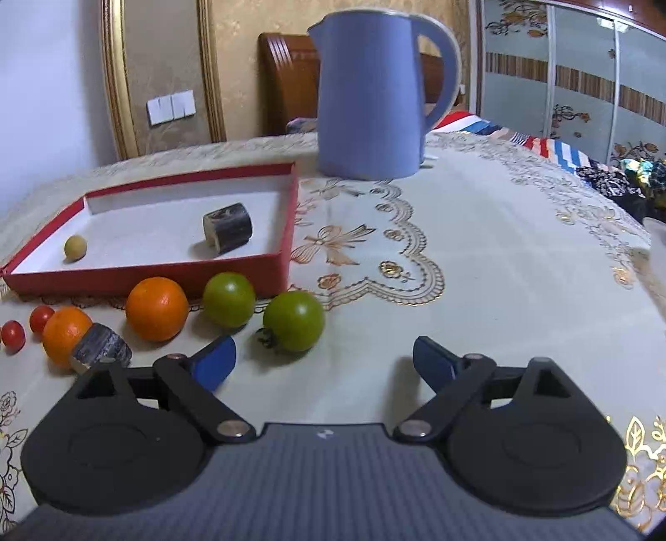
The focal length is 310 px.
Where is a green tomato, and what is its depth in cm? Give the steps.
Location: (294, 316)
Edges: (276, 296), (315, 342)
Apparent span = sqrt((315 - 276)^2 + (342 - 296)^2) = 60 px
Physical span: about 3.2 cm
Distance = focal length * physical span / apparent span = 310 * 3.2 / 60 = 16.5 cm
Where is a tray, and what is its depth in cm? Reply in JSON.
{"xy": [142, 229], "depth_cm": 30.2}
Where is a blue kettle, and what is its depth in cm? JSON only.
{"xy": [373, 125], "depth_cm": 35.5}
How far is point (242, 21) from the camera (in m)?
0.933
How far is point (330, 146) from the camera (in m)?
0.394
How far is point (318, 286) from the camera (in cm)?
21.5
